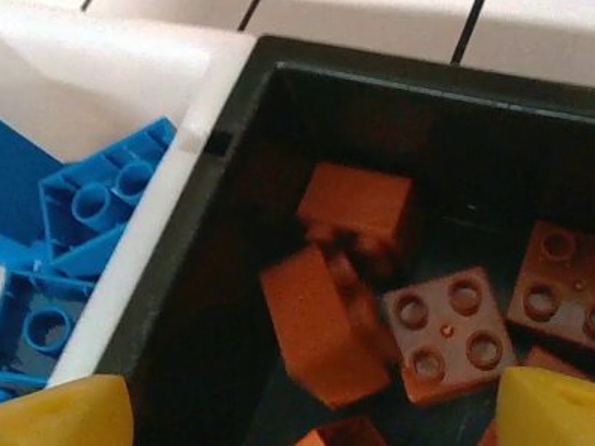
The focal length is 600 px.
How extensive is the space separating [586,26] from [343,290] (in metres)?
0.14

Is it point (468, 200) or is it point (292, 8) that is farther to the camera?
point (292, 8)

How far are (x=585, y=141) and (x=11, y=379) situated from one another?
195 millimetres

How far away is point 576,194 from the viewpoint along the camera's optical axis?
149mm

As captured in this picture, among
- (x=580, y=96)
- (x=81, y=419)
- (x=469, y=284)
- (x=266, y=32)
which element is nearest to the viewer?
(x=81, y=419)

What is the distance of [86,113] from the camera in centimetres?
24.4

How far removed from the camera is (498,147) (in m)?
0.14

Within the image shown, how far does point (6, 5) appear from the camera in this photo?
0.20m

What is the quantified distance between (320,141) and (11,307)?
0.432ft

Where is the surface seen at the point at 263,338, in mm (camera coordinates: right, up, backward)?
(-10, -36, -187)

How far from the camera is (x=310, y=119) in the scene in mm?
167

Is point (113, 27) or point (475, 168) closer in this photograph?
point (475, 168)

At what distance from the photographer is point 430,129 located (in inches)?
5.87

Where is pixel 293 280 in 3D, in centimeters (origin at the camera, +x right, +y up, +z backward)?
(-0.1, -1.6, -17.0)

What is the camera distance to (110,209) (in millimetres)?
186

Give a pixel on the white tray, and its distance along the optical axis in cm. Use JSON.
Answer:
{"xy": [172, 179], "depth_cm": 14.9}

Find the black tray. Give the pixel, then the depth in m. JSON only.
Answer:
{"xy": [495, 104], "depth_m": 0.130}

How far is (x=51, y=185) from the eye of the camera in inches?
7.65

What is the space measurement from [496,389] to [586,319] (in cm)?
3.7
